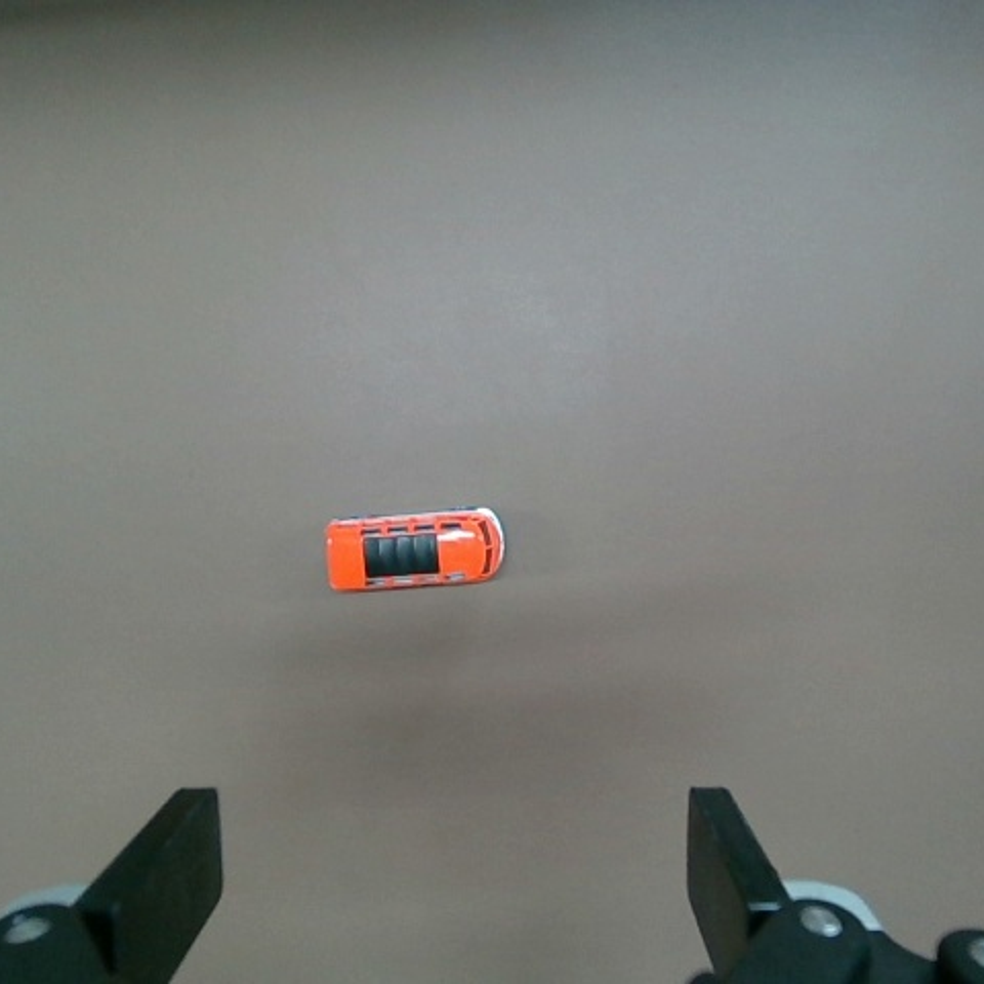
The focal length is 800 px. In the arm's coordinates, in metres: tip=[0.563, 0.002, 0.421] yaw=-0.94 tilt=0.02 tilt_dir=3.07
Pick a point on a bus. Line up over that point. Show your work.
Bus: at (417, 552)
Spot straight below the gripper: (499, 531)
Error right in the image ≈ -0.056 m
Error up in the image ≈ -0.010 m
Image right, in the arm's axes = (cos(yaw), sin(yaw)) = (cos(-0.94), sin(-0.94)) = (0.590, -0.808)
Image up, in the arm's axes = (-sin(yaw), cos(yaw)) = (0.808, 0.590)
Move = error right * image right + error up * image up = -0.056 * (0.590, -0.808) + (-0.010) * (0.808, 0.590) = (-0.041, 0.039) m
New position = tip + move = (0.563, 0.002) + (-0.041, 0.039) = (0.522, 0.041) m
Distance to move = sqrt((-0.041)^2 + 0.039^2) = 0.057 m
Lined up already (within 0.02 m)? 0.057 >= 0.02, so no
